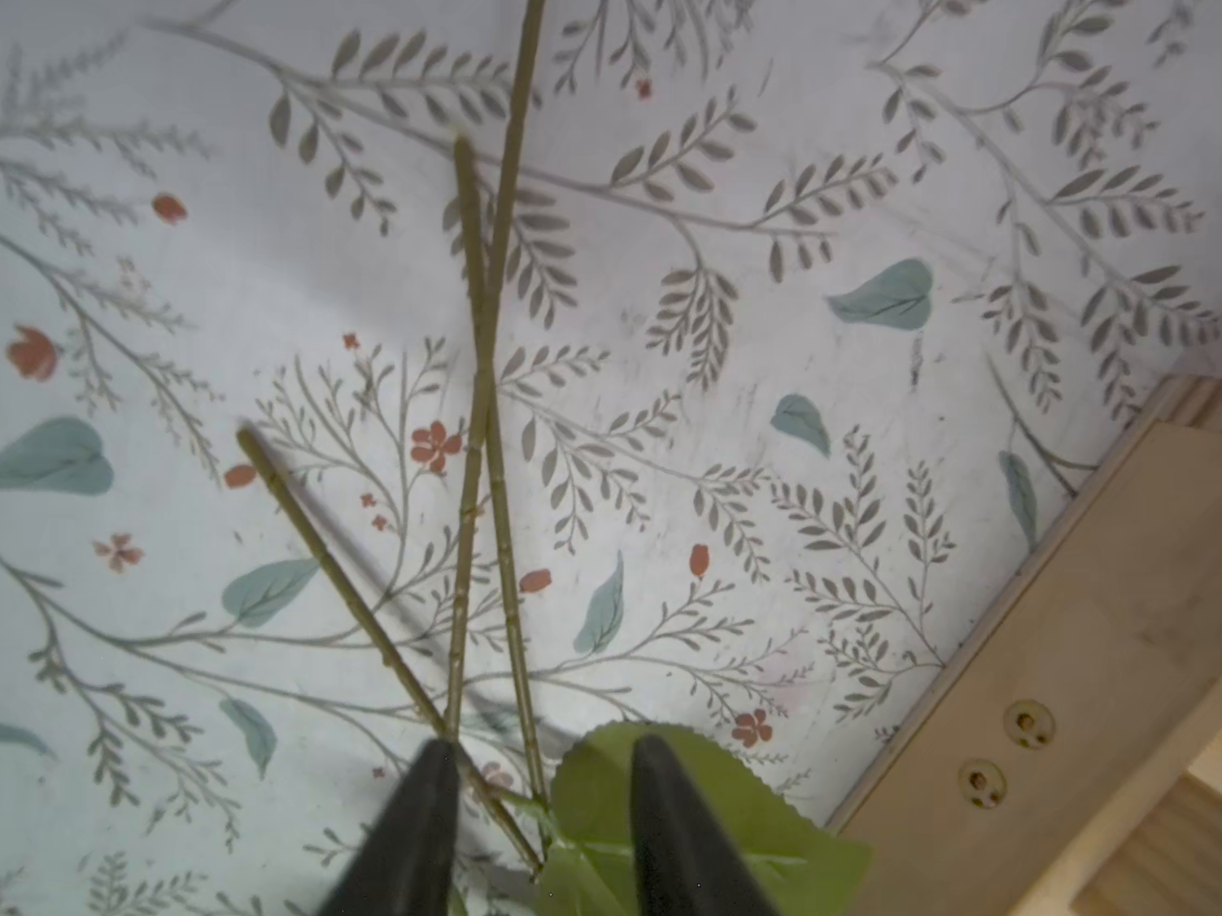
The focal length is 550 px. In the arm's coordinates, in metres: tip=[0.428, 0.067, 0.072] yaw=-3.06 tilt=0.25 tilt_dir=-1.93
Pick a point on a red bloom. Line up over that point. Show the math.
Red bloom: at (435, 443)
Spot straight below the gripper: (533, 583)
Error right in the picture: about -0.026 m
Error up in the picture: about 0.040 m
Picture right, in the arm's axes = (cos(yaw), sin(yaw)) = (cos(-3.06), sin(-3.06)) = (-0.997, -0.082)
Picture up, in the arm's axes = (-sin(yaw), cos(yaw)) = (0.082, -0.997)
Move = error right * picture right + error up * picture up = -0.026 * (-0.997, -0.082) + 0.040 * (0.082, -0.997) = (0.029, -0.038) m
Goal = tip + move = (0.428, 0.067) + (0.029, -0.038) = (0.457, 0.029) m
Distance to move = sqrt(0.029^2 + (-0.038)^2) = 0.048 m
Already lined up (within 0.02 m)? 0.048 >= 0.02, so no
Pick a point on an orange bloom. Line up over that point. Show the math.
Orange bloom: at (34, 355)
Spot straight below the gripper: (533, 583)
Error right in the picture: about -0.118 m
Error up in the picture: about 0.063 m
Picture right, in the arm's axes = (cos(yaw), sin(yaw)) = (cos(-3.06), sin(-3.06)) = (-0.997, -0.082)
Picture up, in the arm's axes = (-sin(yaw), cos(yaw)) = (0.082, -0.997)
Move = error right * picture right + error up * picture up = -0.118 * (-0.997, -0.082) + 0.063 * (0.082, -0.997) = (0.123, -0.053) m
Goal = tip + move = (0.428, 0.067) + (0.123, -0.053) = (0.551, 0.014) m
Distance to move = sqrt(0.123^2 + (-0.053)^2) = 0.134 m
Already lined up (within 0.02 m)? 0.134 >= 0.02, so no
